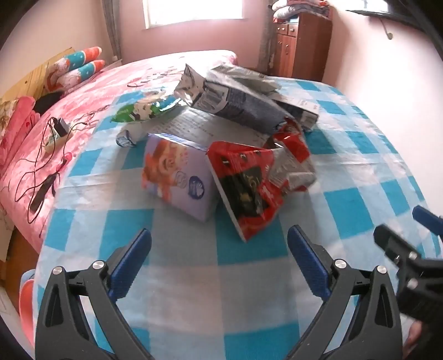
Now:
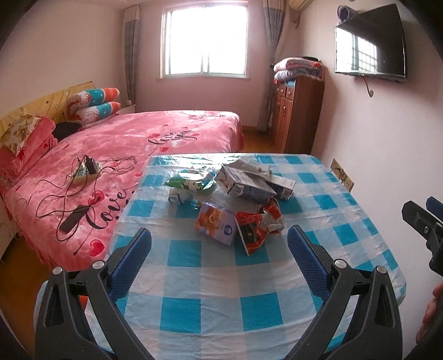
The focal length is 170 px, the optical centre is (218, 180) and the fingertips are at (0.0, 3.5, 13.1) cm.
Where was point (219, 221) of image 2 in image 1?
[178, 169]
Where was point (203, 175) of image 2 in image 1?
[165, 93]
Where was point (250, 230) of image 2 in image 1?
[247, 187]
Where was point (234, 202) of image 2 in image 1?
[215, 129]
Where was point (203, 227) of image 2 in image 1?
[153, 182]
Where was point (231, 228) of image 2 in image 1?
[202, 184]
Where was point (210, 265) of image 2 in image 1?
[167, 263]
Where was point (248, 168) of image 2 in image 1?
[239, 73]
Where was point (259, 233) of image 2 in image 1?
[268, 194]
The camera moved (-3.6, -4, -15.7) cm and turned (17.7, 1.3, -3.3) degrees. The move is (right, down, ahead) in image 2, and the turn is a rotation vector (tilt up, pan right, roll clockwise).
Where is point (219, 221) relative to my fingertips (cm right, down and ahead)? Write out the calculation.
Match in image 1: (178, 169)
Lens distortion: small
Corrected for the turn = (178, 169) rotated by (-17.7, -1.3, 3.3) degrees = (172, 220)
Parallax in x = 172 - 219 = -47 px
Pixels from centre = 172 - 218 = -46 px
Depth = (focal length * move right - pixels from centre * move ahead) / parallax = (170 * (-3.6) - (-46) * (-15.7)) / (-47) = (-612 - 722.2) / (-47) = -1334.2 / (-47) = 28.4 cm
Right of the camera ~ 0.2 cm
Down from the camera ~ 7.0 cm
Offset = (right, down, depth) - fingertips = (0.2, 7.0, 28.4) - (0.0, 3.5, 13.1) = (0.2, 3.5, 15.3) cm
If I closed now, would that point be between the fingertips? no
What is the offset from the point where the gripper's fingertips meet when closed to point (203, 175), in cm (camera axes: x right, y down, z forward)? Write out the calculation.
Match in image 1: (165, 93)
Lens distortion: too large to triangulate
Estimated depth ~ 37.2 cm
Right of the camera = (x - centre x) * depth / focal length = (203 - 218) * 37.2 / 170 = -3.3 cm
Down from the camera = (y - centre y) * depth / focal length = (175 - 180) * 37.2 / 170 = -1.1 cm
Offset = (right, down, depth) - fingertips = (-3.3, -1.1, 37.2) - (0.0, 3.5, 13.1) = (-3.3, -4.6, 24.1) cm
If I closed now, would that point be between the fingertips? no
